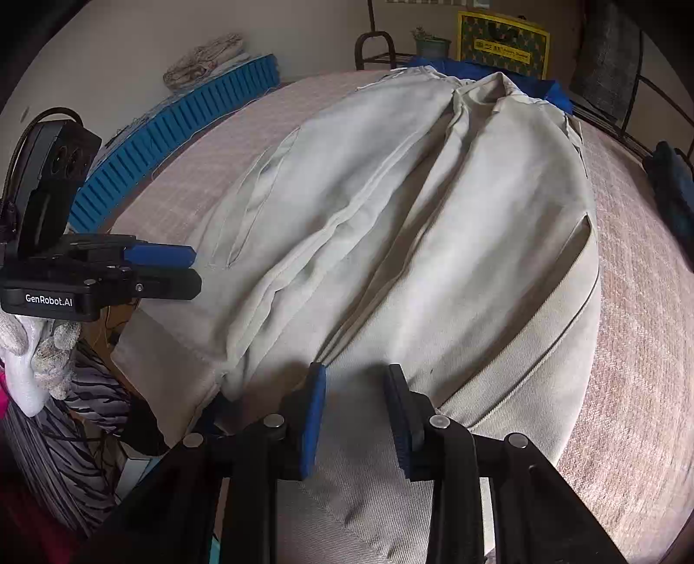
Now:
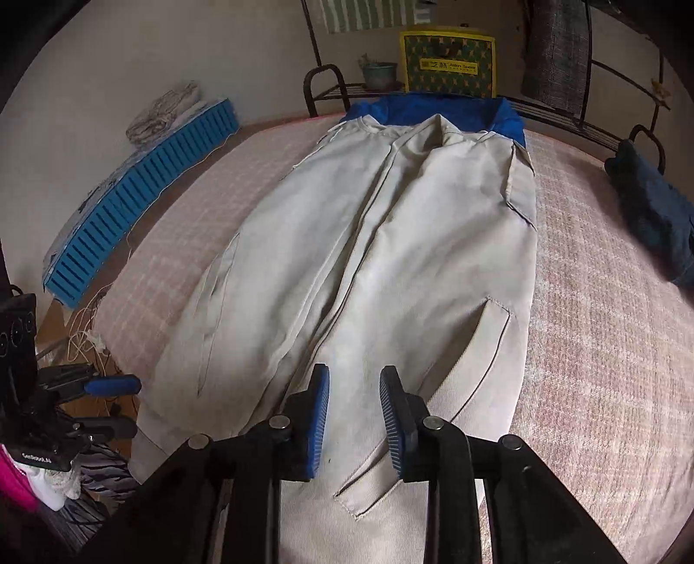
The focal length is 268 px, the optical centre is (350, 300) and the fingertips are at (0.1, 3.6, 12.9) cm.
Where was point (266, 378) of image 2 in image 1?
[316, 249]
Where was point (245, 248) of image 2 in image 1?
[305, 139]
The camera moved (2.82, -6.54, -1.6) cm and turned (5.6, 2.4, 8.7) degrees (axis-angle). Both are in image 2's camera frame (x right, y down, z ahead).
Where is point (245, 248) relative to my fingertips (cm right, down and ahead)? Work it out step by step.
In image 1: (305, 139)
Lens distortion: too large to triangulate
Depth ~ 22.8 cm
Right of the camera ~ -9.6 cm
Down from the camera ~ -4.7 cm
From the fingertips = (right, down, depth) - fingertips = (-9.6, -4.7, 22.8) - (0.1, 3.6, 12.9) = (-9.7, -8.3, 9.9) cm
Would the fingertips close on that exact spot? no
